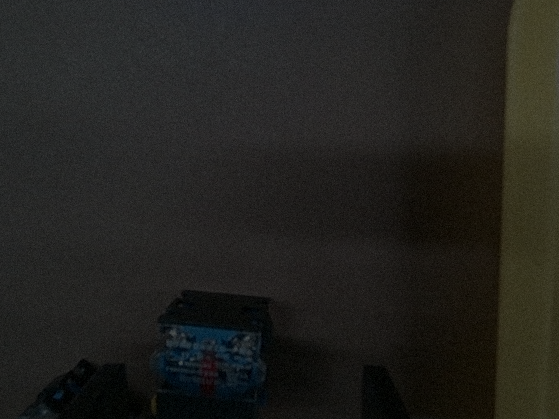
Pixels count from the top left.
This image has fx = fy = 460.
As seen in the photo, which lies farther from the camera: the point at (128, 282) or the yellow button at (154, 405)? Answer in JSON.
{"answer": "point at (128, 282)"}

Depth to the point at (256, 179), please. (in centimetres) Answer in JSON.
{"answer_cm": 16.1}

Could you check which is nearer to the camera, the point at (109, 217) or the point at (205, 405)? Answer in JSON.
{"answer": "point at (205, 405)"}

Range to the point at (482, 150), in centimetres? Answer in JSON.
{"answer_cm": 15.1}

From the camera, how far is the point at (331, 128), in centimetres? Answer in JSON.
{"answer_cm": 15.5}

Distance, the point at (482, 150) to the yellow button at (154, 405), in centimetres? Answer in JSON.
{"answer_cm": 13.5}

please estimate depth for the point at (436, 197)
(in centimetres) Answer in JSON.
{"answer_cm": 15.5}

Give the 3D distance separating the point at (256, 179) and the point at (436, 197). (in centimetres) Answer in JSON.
{"answer_cm": 6.1}

